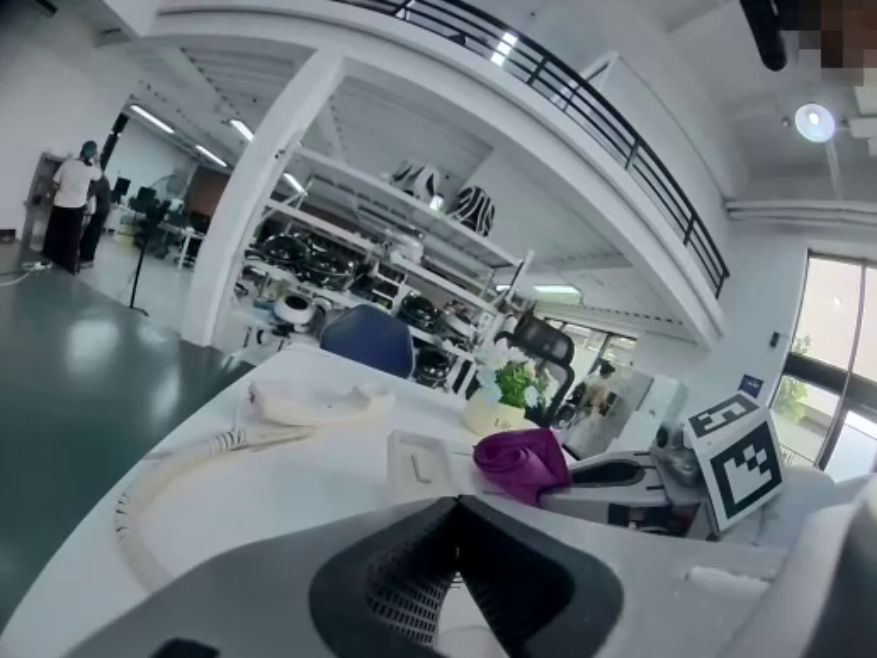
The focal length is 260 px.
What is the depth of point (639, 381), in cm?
332.2
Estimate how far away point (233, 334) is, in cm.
186.8
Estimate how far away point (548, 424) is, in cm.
132.7
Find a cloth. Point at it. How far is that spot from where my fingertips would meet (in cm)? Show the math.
Where the fingertips would meet: pixel (474, 484), depth ≈ 11.0 cm
Cloth: pixel (520, 461), depth ≈ 20.7 cm
Ahead = object depth − fingertip depth = 20.7 − 11.0 = 9.7 cm
Right of the fingertips ≈ 4.6 cm
Down from the fingertips ≈ 2.8 cm
Straight-line distance = √(ahead² + right² + down²) = √(9.7² + 4.6² + 2.8²) = 11.1 cm
